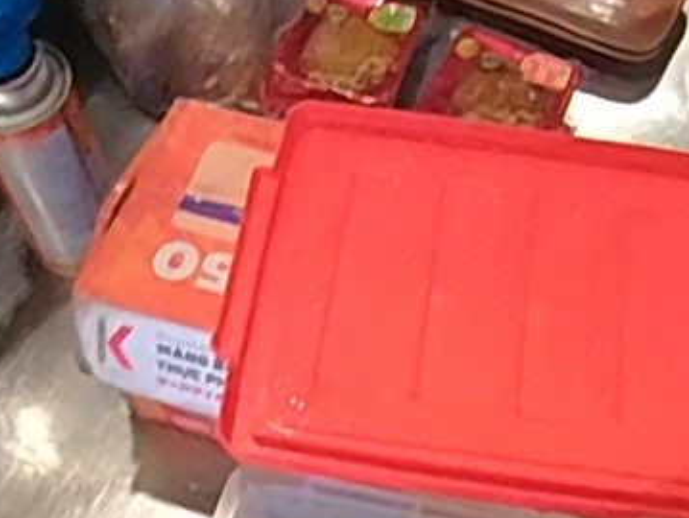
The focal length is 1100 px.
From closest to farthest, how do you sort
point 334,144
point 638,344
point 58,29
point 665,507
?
1. point 665,507
2. point 638,344
3. point 334,144
4. point 58,29

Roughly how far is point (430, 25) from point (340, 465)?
0.458 meters

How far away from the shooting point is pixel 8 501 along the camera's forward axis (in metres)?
0.696

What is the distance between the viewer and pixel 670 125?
85.5cm

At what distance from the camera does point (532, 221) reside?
587 mm

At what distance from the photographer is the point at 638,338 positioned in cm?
55.7

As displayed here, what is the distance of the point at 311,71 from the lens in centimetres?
80.3

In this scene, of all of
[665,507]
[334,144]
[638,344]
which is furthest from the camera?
[334,144]

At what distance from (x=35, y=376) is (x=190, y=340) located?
0.217 m

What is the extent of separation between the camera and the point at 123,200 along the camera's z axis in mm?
623

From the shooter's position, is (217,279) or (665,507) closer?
(665,507)

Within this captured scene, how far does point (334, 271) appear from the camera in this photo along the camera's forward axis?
0.568 metres

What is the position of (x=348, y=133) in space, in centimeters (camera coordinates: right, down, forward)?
(0.2, -7.0, 61.9)

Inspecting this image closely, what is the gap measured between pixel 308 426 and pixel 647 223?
0.216 metres

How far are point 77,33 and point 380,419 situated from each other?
0.507 metres

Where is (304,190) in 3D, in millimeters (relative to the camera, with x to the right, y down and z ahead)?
(-21, -36, 593)

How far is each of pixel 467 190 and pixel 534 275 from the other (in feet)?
0.198

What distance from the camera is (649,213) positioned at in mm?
588

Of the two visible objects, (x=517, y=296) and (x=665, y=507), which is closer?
(x=665, y=507)

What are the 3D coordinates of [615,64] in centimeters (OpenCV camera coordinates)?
(20.7, -14.9, 83.9)

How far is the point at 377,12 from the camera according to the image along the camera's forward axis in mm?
831

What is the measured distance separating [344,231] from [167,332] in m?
0.105
